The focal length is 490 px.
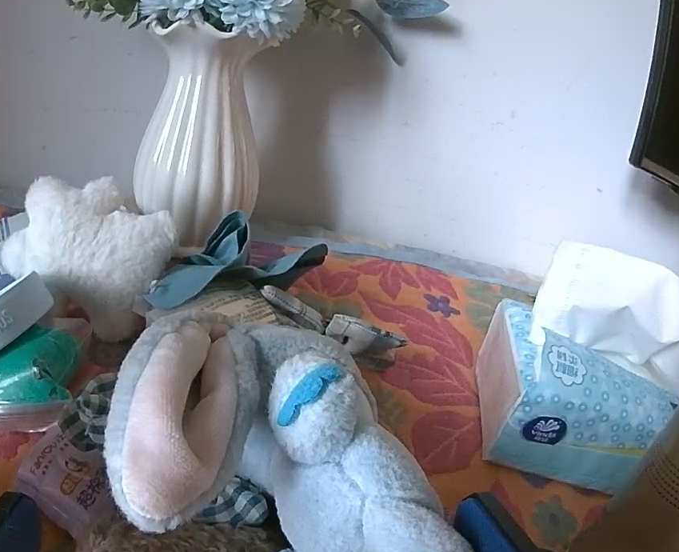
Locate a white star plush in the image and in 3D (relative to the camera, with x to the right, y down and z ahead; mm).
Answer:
(95, 244), at (-122, -19, 229)

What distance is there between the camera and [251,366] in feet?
0.382

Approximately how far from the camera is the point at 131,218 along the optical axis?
244 mm

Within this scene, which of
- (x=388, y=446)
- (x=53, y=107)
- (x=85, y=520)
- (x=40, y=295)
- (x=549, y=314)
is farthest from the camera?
(x=53, y=107)

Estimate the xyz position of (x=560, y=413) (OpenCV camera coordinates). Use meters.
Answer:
(0.102, 0.057, 0.202)

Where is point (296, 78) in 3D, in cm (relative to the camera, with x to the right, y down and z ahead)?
(-3.2, -17.9, 41.9)

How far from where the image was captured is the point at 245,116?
334 millimetres

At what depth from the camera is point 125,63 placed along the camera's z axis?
40.1 centimetres

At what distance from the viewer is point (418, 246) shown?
1.605ft

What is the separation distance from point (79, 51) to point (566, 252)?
43.6cm

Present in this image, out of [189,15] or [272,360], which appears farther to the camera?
[189,15]

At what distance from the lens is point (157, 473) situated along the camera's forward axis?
0.076m

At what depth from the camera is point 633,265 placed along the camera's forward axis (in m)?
0.211

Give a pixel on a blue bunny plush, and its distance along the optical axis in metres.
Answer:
(319, 452), 0.104 metres

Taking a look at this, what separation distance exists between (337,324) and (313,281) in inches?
5.07

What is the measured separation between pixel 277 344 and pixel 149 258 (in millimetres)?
141

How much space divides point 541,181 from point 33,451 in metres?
0.476

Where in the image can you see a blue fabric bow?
(231, 260)

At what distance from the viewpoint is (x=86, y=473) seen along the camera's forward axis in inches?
5.64

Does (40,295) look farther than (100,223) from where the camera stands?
No
